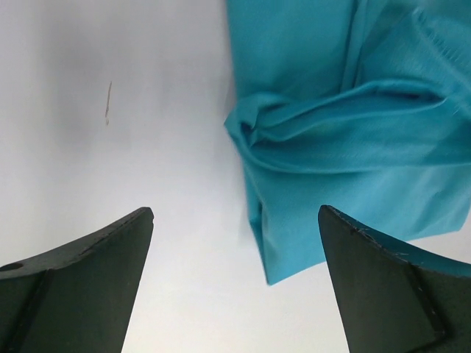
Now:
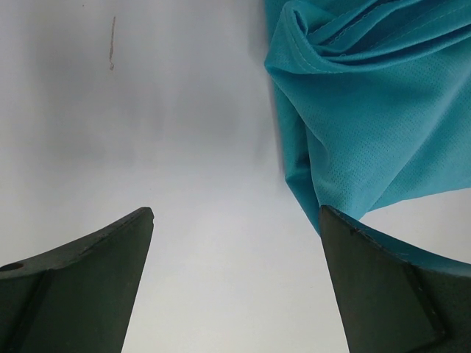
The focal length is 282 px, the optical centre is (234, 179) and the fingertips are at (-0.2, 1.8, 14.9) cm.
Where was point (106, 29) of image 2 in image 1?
[103, 88]
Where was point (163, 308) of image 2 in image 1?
[147, 331]
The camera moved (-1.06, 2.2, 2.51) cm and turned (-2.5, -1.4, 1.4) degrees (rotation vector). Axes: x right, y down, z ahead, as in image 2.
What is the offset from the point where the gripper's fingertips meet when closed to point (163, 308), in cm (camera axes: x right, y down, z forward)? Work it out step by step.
In image 1: (147, 331)
Lens distortion: too large to triangulate
Estimated depth: about 21.8 cm
Right of the camera = (x - centre x) * depth / focal length = (163 - 234) * 21.8 / 282 = -5.5 cm
Down from the camera = (y - centre y) * depth / focal length = (308 - 179) * 21.8 / 282 = 10.0 cm
From the fingertips = (right, down, depth) - fingertips = (-5.5, 10.0, 21.8) - (-0.2, 1.8, 14.9) = (-5.3, 8.2, 6.9) cm
Between the fingers? no
